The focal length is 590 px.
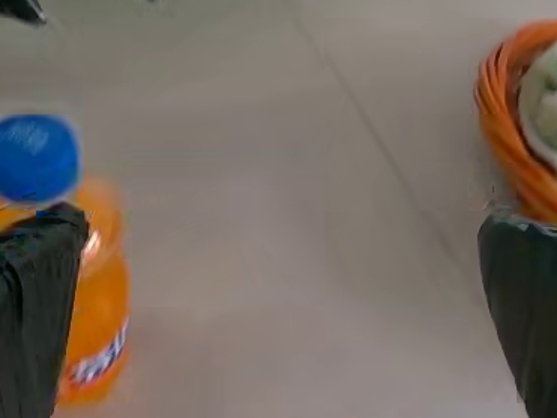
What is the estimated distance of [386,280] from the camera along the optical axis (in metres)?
0.347

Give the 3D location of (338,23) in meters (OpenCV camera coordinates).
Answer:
(0.053, -0.164, 0.523)

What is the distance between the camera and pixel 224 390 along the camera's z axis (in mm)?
285

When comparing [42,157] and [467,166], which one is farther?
[467,166]

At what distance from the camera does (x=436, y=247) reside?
370 millimetres

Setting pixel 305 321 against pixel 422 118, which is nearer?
pixel 305 321

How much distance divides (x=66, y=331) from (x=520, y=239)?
0.072 metres

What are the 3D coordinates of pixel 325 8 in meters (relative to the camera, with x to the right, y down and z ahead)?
(0.042, -0.183, 0.537)

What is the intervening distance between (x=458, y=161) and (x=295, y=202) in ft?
0.422

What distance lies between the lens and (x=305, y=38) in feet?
1.637

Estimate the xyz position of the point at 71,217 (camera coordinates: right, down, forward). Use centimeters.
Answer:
(-3.4, 0.1, 9.4)

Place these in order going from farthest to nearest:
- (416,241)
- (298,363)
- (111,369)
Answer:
(416,241) > (298,363) > (111,369)

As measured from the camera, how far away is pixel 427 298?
343mm

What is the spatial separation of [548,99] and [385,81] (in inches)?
4.98

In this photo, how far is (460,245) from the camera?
0.373m

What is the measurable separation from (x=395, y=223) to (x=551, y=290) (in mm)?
296

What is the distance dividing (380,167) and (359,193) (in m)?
0.031

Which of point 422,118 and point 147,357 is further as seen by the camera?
point 422,118

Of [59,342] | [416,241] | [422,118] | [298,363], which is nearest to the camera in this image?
[59,342]

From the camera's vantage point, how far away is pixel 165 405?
276 millimetres

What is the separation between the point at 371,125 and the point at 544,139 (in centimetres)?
11.3

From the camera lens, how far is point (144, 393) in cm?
27.7

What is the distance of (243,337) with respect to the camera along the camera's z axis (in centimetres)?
30.5
